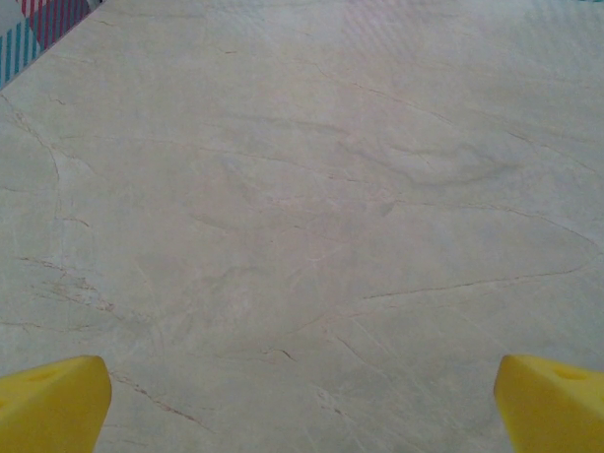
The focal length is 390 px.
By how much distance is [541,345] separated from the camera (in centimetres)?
15.3

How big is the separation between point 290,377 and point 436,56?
0.834ft

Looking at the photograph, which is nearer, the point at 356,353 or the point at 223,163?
the point at 356,353

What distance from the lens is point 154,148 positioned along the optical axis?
21.9 cm

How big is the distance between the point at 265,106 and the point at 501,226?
6.02 inches

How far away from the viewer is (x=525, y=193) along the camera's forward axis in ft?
0.668

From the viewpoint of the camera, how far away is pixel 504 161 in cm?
21.9

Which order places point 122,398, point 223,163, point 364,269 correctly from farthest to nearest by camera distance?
1. point 223,163
2. point 364,269
3. point 122,398

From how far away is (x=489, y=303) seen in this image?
16.4cm

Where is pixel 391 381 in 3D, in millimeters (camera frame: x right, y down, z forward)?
(33, 58, 143)

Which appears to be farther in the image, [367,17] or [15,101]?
[367,17]

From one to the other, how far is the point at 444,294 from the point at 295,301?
0.065 m

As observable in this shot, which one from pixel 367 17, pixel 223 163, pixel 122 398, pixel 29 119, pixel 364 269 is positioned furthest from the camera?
pixel 367 17

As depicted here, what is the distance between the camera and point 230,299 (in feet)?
0.533

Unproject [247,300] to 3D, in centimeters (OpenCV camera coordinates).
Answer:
(-2.3, 3.1, 16.2)

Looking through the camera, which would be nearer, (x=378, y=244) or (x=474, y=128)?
(x=378, y=244)

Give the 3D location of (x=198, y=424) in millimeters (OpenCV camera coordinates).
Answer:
(-36, 69, 133)

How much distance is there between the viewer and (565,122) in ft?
0.793

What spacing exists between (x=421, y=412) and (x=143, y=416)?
9.9 centimetres

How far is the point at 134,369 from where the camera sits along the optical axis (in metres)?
0.144

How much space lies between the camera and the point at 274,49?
28.8 cm

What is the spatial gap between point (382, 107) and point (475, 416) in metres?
0.181

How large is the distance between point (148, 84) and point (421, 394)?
0.245m
